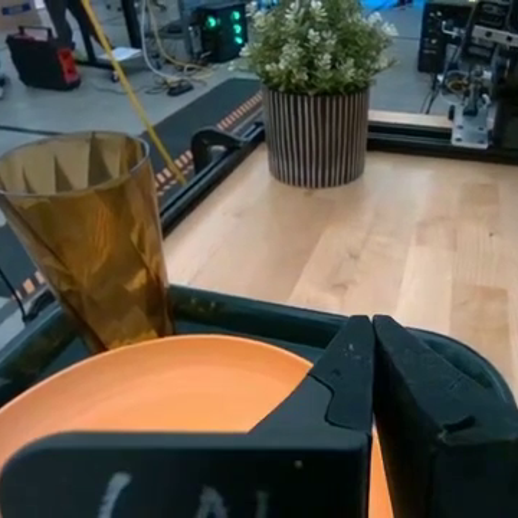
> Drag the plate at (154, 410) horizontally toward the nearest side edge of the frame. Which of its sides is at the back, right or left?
Right.
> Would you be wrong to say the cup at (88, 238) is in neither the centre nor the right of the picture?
No.
